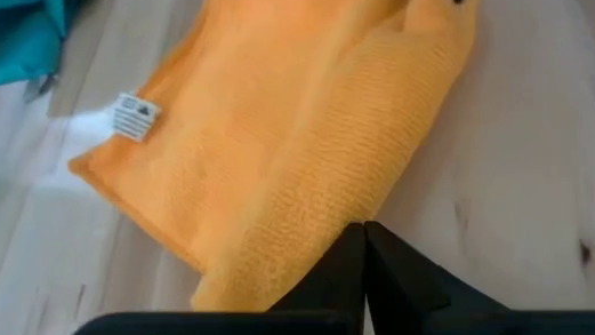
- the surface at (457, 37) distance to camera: 123 mm
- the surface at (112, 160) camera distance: 203 mm
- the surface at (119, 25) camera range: 290 mm
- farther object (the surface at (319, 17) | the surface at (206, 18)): The surface at (206, 18)
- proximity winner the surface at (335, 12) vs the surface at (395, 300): The surface at (395, 300)
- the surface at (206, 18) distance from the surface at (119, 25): 110 mm
